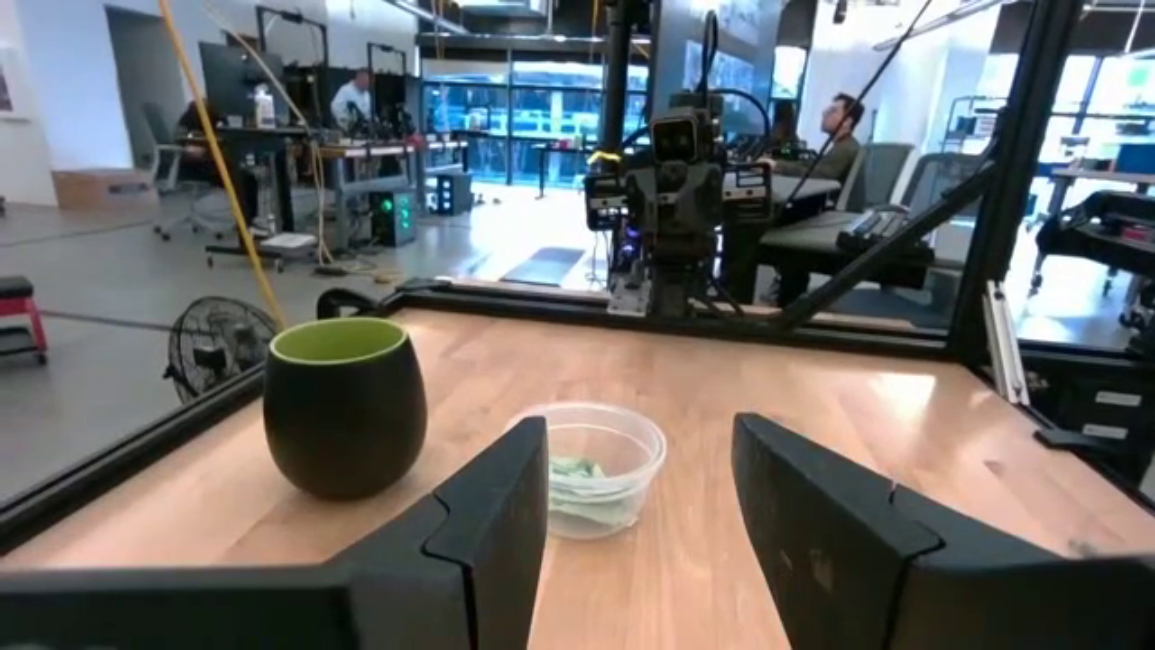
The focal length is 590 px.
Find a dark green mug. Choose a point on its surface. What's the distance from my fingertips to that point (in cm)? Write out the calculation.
Where the fingertips would meet: pixel (636, 433), depth ≈ 11.0 cm
Dark green mug: pixel (347, 414), depth ≈ 35.6 cm
Forward = object depth − fingertip depth = 35.6 − 11.0 = 24.6 cm
Right of the fingertips ≈ -15.4 cm
Down from the fingertips ≈ 3.2 cm
Distance = √(forward² + right² + down²) = √(24.6² + (-15.4)² + 3.2²) = 29.2 cm
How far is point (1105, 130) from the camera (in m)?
4.008
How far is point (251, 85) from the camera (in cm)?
431.0
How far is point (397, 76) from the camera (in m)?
4.954
